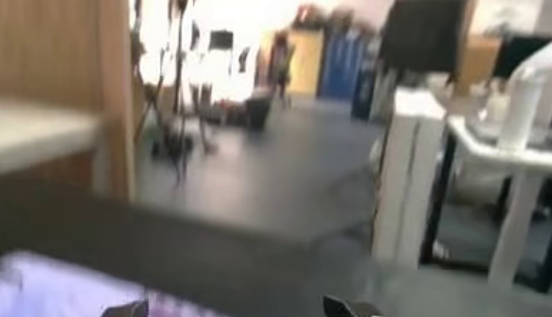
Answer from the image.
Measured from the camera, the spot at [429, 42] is 2.063 m away.
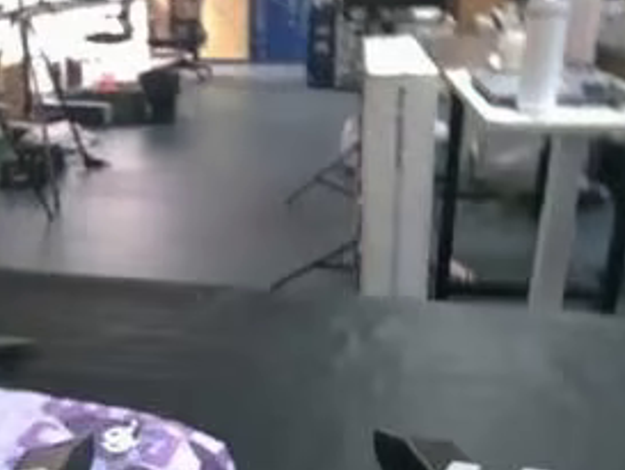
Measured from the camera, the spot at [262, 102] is 5.980 m away.
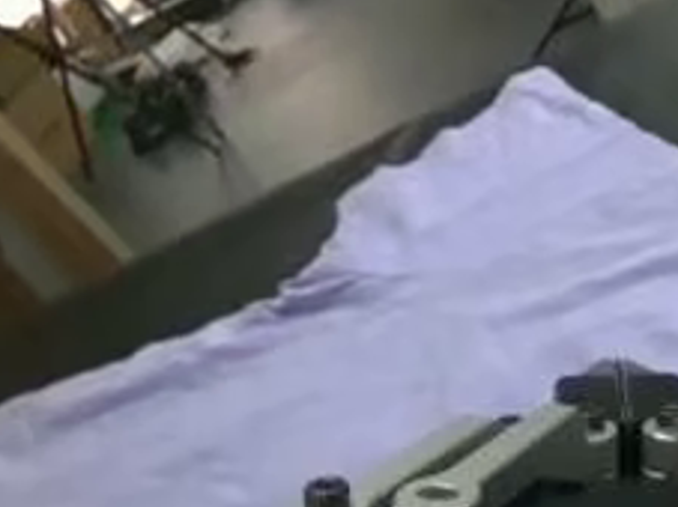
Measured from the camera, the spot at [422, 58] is 3.132 m away.
